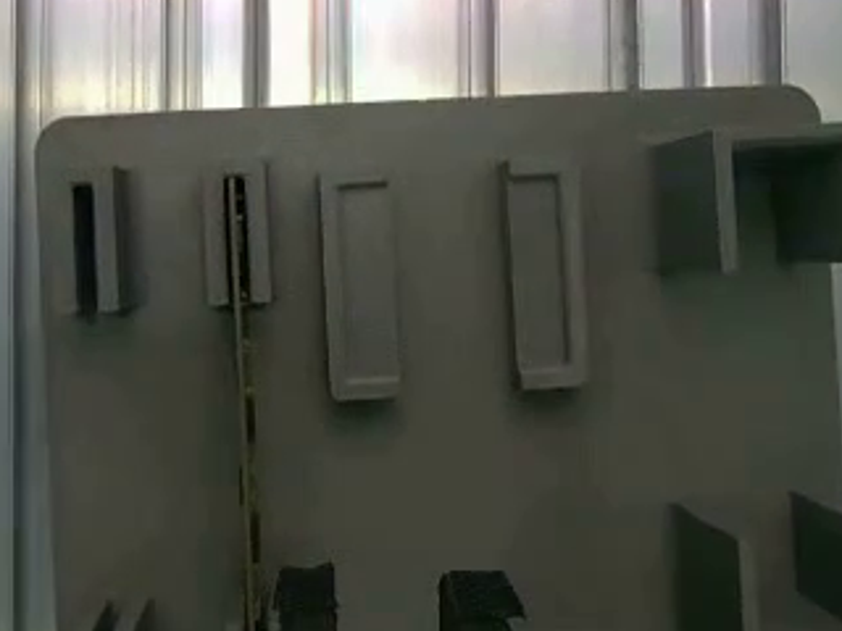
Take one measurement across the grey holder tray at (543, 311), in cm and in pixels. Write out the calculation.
Real size ≈ 20.6 cm
Edges: (50, 476), (841, 439)
Size in pixels = √((841 - 50)² + (476 - 439)²) = 792 px
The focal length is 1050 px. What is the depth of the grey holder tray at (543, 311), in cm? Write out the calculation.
Distance = focal length × real size / size in pixels = 1050 × 20.6 / 792 = 27.3 cm
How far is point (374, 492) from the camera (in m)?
0.27
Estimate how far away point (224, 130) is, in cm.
26.9
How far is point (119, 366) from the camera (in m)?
0.27
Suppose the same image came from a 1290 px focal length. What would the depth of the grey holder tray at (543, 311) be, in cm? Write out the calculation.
Distance = focal length × real size / size in pixels = 1290 × 20.6 / 792 = 33.6 cm
